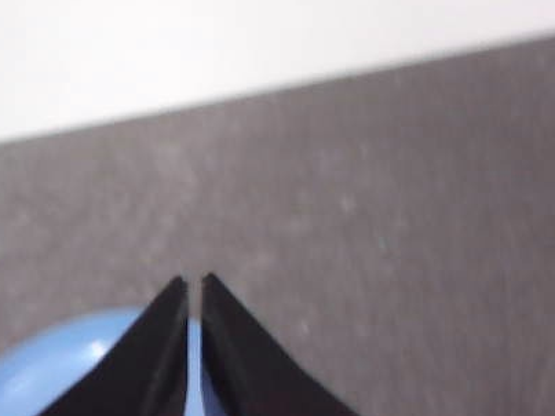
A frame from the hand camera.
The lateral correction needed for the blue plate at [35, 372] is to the left.
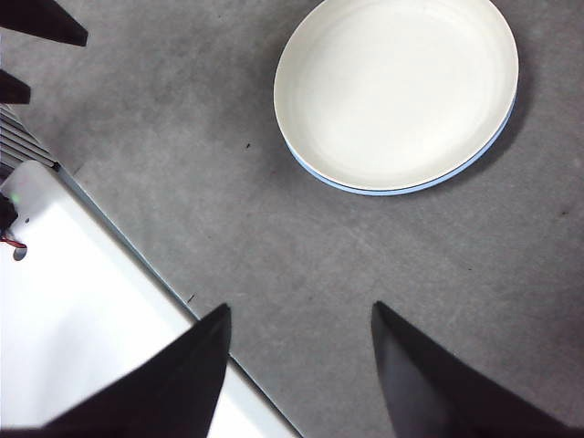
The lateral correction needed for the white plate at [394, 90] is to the right.
